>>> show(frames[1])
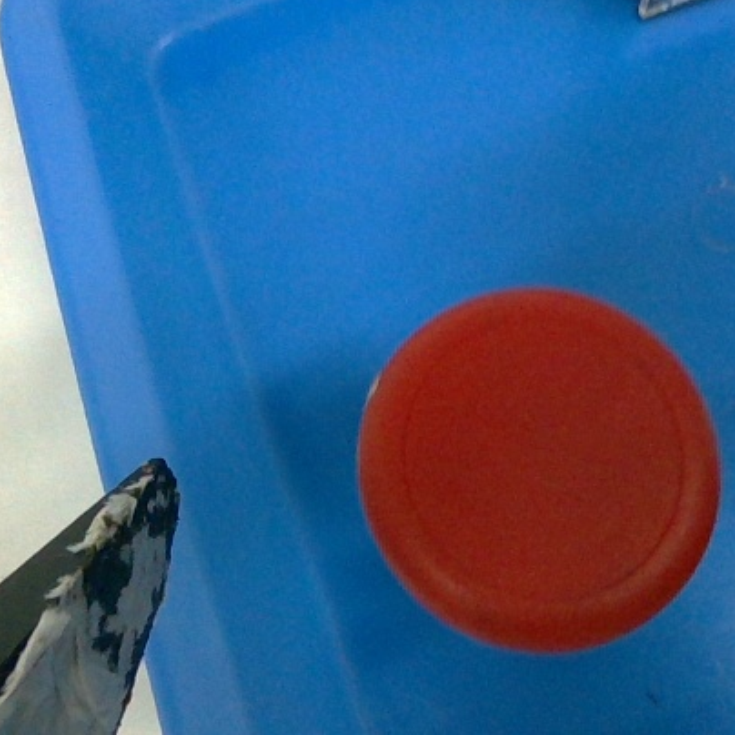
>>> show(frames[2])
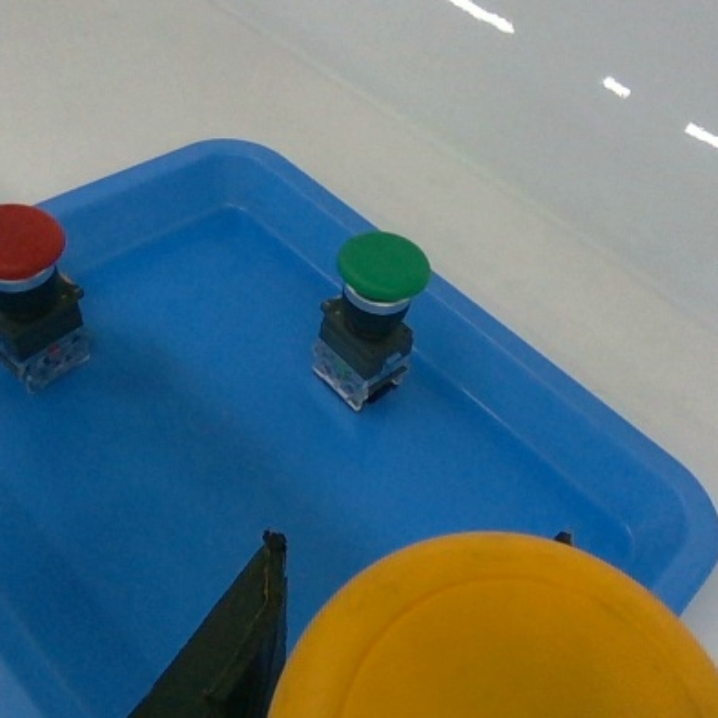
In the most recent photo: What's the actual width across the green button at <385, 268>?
The green button at <385, 268> is approximately 3.7 centimeters in width.
